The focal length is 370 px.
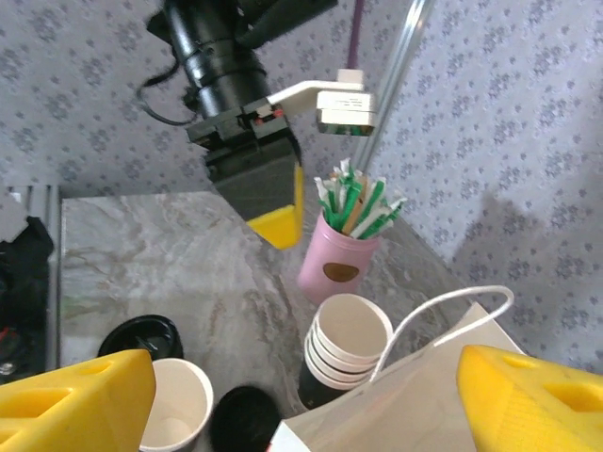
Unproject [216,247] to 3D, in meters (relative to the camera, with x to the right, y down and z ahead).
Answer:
(-0.162, 0.039, 0.689)

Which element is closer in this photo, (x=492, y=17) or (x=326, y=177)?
(x=492, y=17)

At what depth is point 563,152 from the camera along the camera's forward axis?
60.1cm

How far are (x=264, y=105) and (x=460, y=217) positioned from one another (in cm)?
66.3

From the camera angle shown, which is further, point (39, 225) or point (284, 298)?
point (284, 298)

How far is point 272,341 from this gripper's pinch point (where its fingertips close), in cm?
48.6

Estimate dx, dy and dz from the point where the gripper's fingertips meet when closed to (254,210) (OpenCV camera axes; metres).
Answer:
(-0.033, -0.046, 0.155)

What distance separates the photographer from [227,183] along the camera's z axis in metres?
0.248

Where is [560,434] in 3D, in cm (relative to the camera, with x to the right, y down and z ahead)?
(4.2, 3.4, 5.9)

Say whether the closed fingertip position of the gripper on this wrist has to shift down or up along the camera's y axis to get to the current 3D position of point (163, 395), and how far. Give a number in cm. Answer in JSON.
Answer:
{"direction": "down", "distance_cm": 15.6}

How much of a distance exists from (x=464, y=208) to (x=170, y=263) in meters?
0.597

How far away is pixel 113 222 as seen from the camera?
0.675 metres

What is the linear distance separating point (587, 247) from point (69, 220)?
0.879m

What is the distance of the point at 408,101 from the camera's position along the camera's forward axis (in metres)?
0.881

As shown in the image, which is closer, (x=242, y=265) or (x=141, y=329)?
(x=141, y=329)

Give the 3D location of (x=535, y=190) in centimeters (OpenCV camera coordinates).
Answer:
(41.2, -6.3, 64.6)

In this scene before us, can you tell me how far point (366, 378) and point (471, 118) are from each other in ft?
1.895

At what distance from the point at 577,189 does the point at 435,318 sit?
31.6 cm

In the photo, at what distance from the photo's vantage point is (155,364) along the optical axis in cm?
37.6

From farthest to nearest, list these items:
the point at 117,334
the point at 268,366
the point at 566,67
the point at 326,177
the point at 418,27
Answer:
the point at 326,177, the point at 418,27, the point at 566,67, the point at 268,366, the point at 117,334

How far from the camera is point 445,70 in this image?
78.3cm

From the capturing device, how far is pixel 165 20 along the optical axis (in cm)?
26.9

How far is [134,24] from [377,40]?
0.503m

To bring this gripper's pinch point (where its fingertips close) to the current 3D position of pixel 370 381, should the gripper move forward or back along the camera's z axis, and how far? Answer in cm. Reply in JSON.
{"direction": "forward", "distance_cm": 14.5}

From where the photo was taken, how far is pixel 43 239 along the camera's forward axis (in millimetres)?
446

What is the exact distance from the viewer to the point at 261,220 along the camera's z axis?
0.819 ft

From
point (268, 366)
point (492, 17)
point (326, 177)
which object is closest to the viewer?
point (268, 366)
